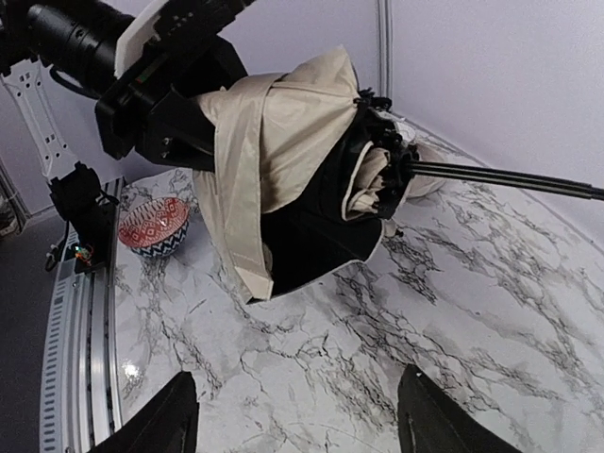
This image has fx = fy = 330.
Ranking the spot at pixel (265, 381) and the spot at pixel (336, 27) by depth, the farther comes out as the spot at pixel (336, 27).
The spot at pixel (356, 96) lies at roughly 0.125 m from the camera.
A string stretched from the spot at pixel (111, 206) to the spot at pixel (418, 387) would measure 0.664 m.
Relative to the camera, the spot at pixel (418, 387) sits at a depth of 0.078 m.
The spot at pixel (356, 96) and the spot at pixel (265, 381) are 0.288 m apart.
